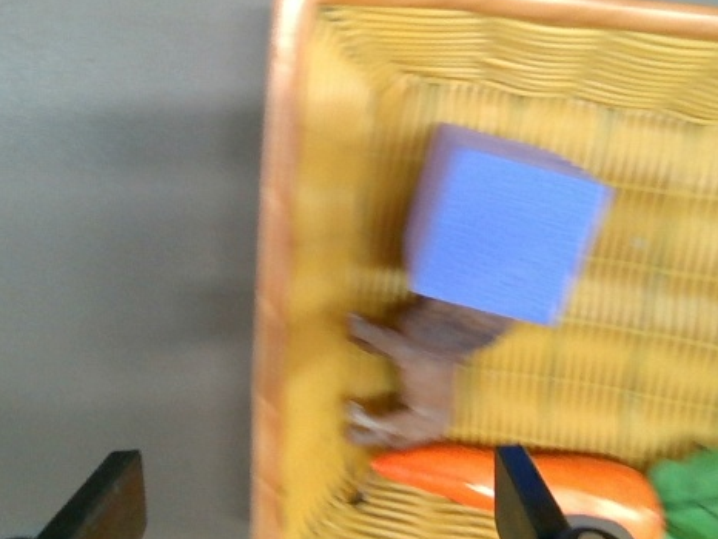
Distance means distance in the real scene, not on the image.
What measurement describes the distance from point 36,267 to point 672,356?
0.336 meters

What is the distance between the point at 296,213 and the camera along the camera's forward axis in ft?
0.789

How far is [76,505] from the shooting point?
123 millimetres

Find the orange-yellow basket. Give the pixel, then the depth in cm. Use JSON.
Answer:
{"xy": [271, 251], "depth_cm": 24.0}

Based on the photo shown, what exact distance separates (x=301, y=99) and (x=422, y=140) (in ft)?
0.248

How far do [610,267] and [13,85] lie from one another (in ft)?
1.022

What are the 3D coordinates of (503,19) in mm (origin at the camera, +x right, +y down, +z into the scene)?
(52, -91, 211)

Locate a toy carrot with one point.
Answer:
(549, 473)

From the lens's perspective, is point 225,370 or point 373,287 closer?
point 373,287

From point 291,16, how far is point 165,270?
157 millimetres

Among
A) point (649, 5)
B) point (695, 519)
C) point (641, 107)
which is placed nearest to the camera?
point (649, 5)

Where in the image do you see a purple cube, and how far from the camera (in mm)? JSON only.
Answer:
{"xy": [504, 225], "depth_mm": 227}

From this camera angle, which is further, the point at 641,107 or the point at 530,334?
the point at 530,334

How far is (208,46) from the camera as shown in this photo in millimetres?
280

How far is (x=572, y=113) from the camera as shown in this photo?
27.2cm

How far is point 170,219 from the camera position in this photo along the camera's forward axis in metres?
0.304

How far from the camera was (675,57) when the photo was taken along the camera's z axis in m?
0.219

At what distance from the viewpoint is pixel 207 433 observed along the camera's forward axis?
336 millimetres

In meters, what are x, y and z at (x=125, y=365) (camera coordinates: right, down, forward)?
(-0.128, 0.052, 0.328)

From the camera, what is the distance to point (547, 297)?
235 mm
